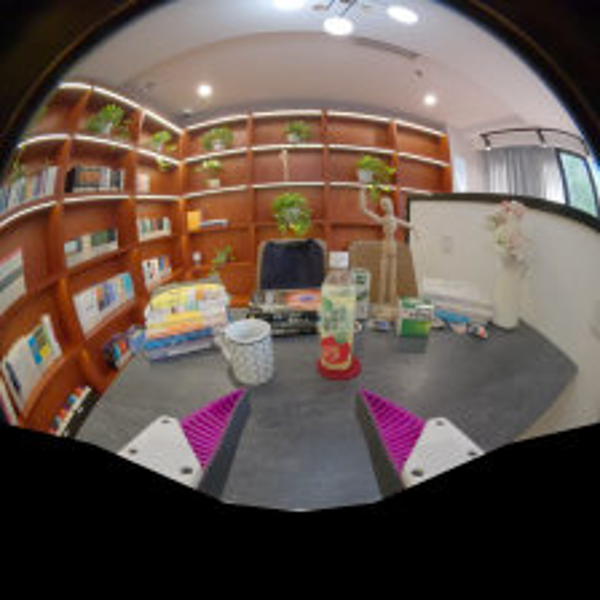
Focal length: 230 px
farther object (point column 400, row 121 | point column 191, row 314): point column 400, row 121
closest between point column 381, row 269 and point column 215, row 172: point column 381, row 269
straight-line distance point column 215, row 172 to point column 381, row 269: 239 cm
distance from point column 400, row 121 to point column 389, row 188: 91 cm
